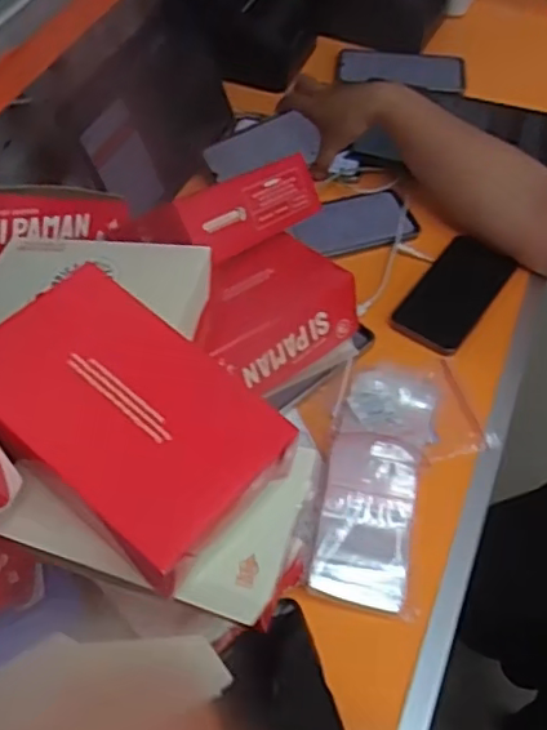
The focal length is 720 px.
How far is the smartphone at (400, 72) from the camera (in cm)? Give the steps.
Edge pixels: (336, 66), (464, 75)
Real size across the view ~ 17.2 cm
Apparent size = sqrt((464 - 336)**2 + (75 - 66)**2) = 128 px
Depth = focal length * real size / apparent size = 720 * 17.2 / 128 = 96.8 cm
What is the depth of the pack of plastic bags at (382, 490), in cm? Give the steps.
Edge pixels: (401, 367), (352, 605)
Real size across the view ~ 20.2 cm
Apparent size = sqrt((401 - 352)**2 + (605 - 367)**2) = 243 px
Depth = focal length * real size / apparent size = 720 * 20.2 / 243 = 59.9 cm
